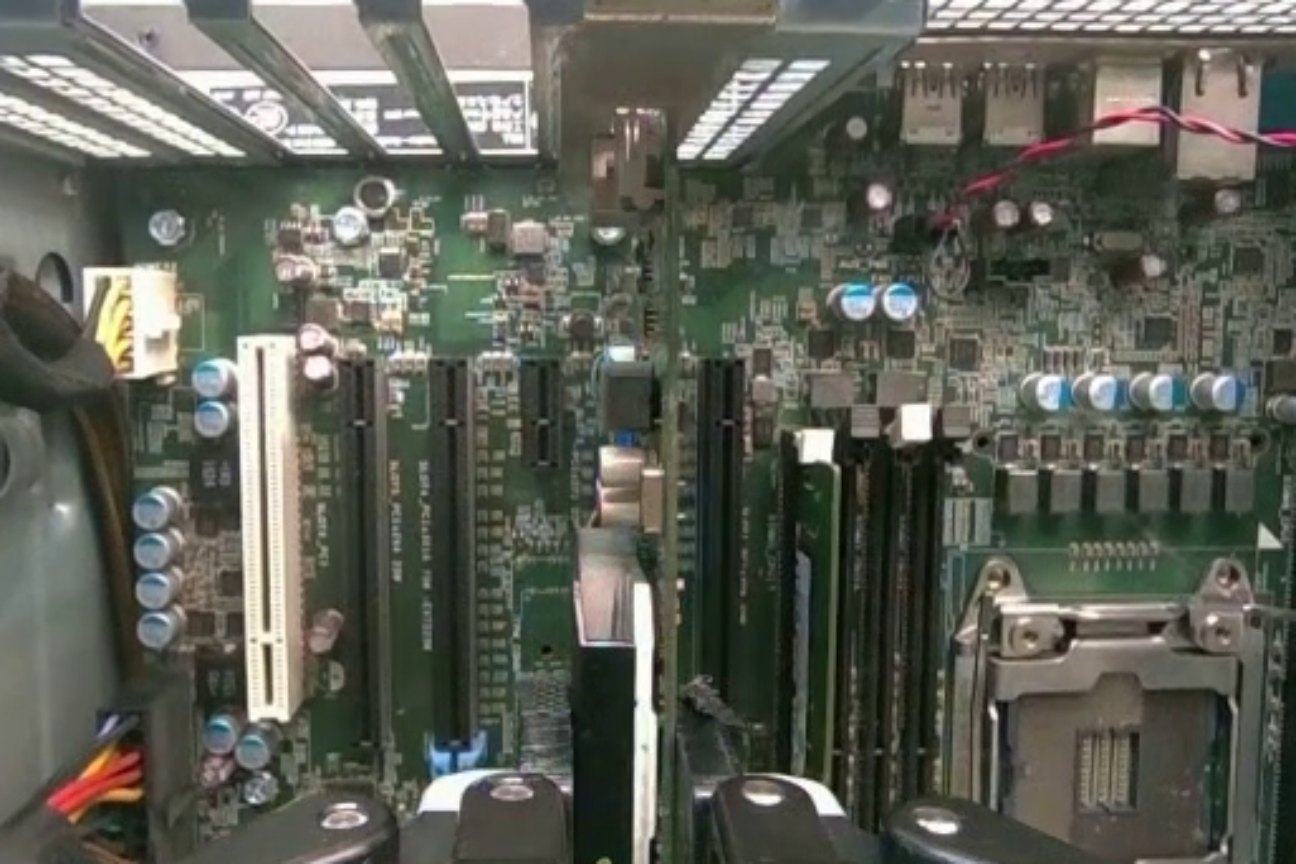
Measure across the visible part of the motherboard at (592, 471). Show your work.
True size ≈ 27.4 cm
Opposite edges: (133, 441), (1293, 517)
Apparent size = √((1293 − 133)² + (517 − 441)²) = 1162 px
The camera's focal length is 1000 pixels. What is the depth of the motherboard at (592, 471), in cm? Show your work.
Distance = focal length × true size ÷ apparent size = 1000 × 27.4 ÷ 1162 = 23.6 cm
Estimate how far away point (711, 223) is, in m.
0.227
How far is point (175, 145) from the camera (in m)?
0.200
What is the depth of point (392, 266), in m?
0.226
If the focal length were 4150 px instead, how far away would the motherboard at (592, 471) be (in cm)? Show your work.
Distance = focal length × true size ÷ apparent size = 4150 × 27.4 ÷ 1162 = 97.9 cm
